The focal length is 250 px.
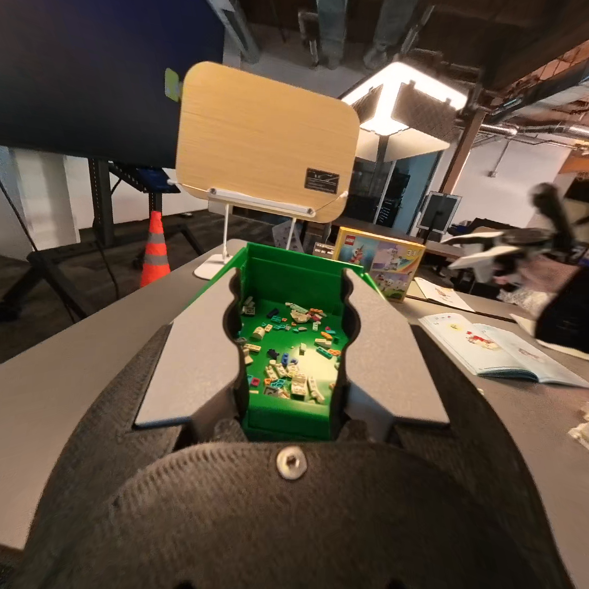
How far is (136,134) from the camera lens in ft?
4.25

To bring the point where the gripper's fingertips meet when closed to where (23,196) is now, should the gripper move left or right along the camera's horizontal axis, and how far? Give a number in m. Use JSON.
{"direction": "left", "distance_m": 1.922}

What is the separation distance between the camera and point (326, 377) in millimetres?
313

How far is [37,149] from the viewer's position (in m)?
0.93

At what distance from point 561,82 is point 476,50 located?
1.25 meters

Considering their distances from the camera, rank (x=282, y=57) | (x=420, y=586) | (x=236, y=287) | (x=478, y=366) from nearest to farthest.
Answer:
(x=420, y=586)
(x=236, y=287)
(x=478, y=366)
(x=282, y=57)

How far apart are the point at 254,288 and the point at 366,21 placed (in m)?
4.93

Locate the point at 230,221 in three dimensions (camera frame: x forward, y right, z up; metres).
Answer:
(4.797, -1.242, 1.408)

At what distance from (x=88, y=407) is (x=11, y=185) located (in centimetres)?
247.5

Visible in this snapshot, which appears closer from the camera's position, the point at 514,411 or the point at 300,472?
the point at 300,472

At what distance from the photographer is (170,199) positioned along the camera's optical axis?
156.88 inches

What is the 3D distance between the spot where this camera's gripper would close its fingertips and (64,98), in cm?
143.0

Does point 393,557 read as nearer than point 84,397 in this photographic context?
Yes

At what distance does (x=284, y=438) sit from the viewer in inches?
8.68

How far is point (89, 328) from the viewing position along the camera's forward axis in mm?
309

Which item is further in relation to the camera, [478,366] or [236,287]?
[478,366]

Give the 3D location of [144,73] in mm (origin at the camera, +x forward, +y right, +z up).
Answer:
(1245, -758, 1113)

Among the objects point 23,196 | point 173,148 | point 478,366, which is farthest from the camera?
point 23,196

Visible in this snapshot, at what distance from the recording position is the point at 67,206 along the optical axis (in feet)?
6.88

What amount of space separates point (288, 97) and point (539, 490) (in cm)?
66.5

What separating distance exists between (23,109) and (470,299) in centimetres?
162.5

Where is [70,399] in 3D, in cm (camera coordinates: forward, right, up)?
(22.3, -20.3, -9.5)

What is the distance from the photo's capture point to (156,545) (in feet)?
0.13

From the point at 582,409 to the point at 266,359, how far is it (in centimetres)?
47.1

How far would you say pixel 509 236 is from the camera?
1.491ft

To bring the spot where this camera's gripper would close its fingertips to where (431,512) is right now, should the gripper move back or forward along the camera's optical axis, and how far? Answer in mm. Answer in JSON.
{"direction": "back", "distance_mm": 108}

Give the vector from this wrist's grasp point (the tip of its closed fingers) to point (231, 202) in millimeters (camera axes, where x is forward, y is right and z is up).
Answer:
(341, -127, 168)
